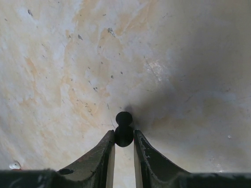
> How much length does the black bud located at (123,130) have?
27mm
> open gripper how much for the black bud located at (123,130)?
13mm
